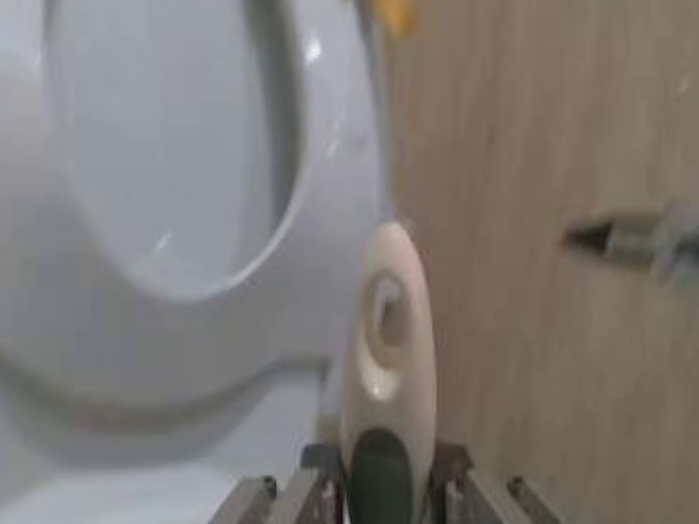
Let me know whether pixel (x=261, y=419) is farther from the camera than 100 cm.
no
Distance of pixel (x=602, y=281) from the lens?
72.9 cm
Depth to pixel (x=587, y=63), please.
76.2 cm
